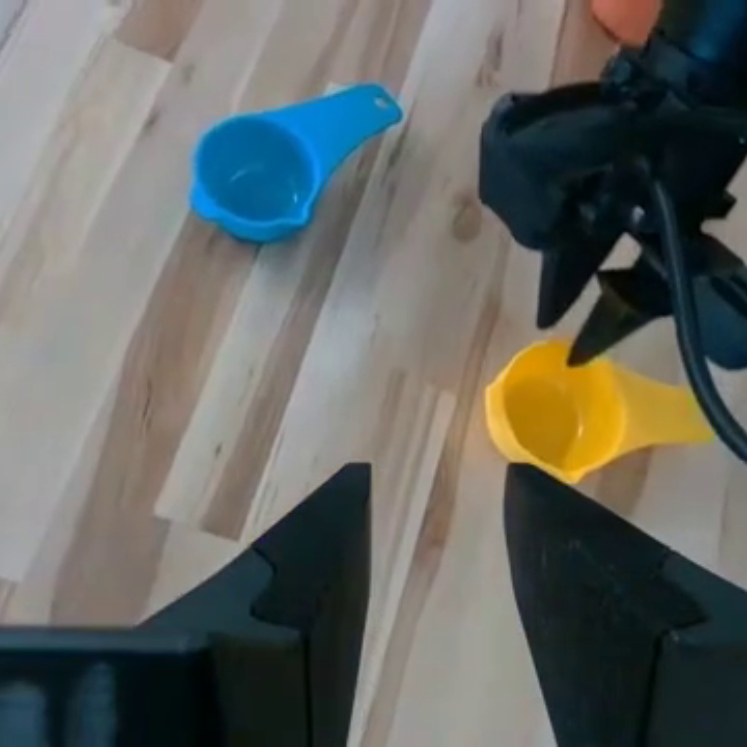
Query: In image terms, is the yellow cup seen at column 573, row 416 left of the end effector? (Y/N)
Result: N.
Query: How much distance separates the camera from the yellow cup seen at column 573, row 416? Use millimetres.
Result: About 385 millimetres.
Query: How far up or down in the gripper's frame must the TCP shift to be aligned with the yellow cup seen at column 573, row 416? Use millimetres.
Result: Down by 96 millimetres.
